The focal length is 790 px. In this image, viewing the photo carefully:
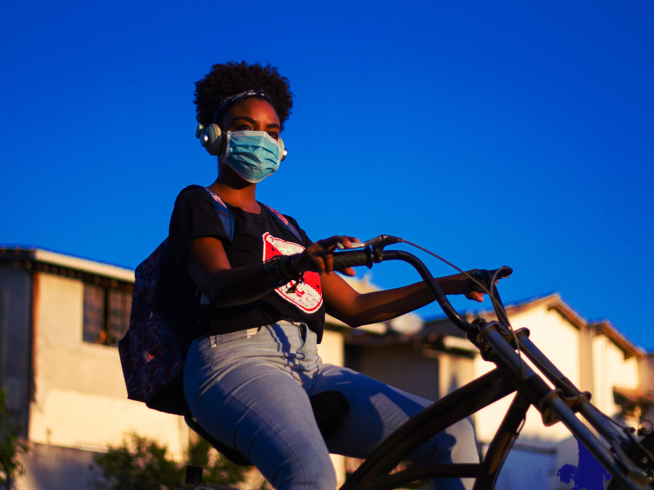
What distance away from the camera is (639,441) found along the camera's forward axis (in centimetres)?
214

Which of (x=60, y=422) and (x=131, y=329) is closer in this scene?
(x=131, y=329)

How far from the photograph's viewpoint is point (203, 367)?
2684mm

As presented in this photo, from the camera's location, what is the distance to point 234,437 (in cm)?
258

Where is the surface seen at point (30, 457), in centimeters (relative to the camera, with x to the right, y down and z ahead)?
(-428, 307, 1146)

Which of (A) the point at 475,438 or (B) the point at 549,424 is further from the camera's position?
(A) the point at 475,438

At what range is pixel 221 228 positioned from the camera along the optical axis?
9.12ft

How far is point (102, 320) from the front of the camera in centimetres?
1491

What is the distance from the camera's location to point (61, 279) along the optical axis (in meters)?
14.3

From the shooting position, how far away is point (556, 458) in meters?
2.84

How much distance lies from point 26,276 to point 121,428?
127 inches

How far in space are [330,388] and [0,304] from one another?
41.8 feet

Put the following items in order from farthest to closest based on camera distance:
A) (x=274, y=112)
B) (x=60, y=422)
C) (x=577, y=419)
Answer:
(x=60, y=422), (x=274, y=112), (x=577, y=419)

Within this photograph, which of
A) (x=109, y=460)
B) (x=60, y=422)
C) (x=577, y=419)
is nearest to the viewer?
(x=577, y=419)

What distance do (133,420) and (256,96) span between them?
1243cm

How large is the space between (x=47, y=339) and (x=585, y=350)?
15724mm

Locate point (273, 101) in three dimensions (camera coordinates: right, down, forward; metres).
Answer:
(-0.24, -0.64, 3.55)

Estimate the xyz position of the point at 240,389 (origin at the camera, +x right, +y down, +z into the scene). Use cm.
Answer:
(-28, 47, 256)

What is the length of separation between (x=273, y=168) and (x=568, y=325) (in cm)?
2150

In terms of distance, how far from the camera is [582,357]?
23.3 metres

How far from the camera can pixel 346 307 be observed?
329cm

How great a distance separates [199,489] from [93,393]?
1214cm

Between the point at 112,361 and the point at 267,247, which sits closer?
the point at 267,247
